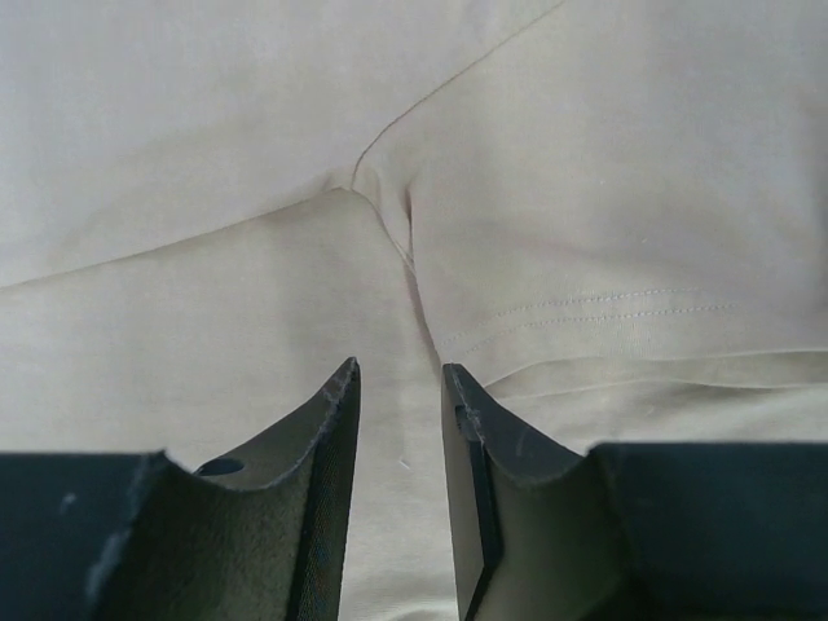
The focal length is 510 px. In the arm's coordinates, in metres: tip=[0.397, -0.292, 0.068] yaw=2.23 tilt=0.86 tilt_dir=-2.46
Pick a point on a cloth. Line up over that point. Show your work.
Cloth: pixel (559, 197)
Going straight down, the gripper lands at: (408, 357)
Gap right in the image ≈ 0.058 m
Gap up in the image ≈ 0.062 m
Image right, in the arm's axes = (cos(yaw), sin(yaw)) = (cos(2.23), sin(2.23)) = (-0.612, 0.790)
Image up, in the arm's axes = (-sin(yaw), cos(yaw)) = (-0.790, -0.612)
Move = gap right × image right + gap up × image up = 0.058 × (-0.612, 0.790) + 0.062 × (-0.790, -0.612) = (-0.084, 0.008) m
New position = tip + move = (0.397, -0.292) + (-0.084, 0.008) = (0.313, -0.284) m
Distance to move = √((-0.084)² + 0.008²) = 0.084 m
Already lined up (within 0.02 m)? 0.084 ≥ 0.02, so no
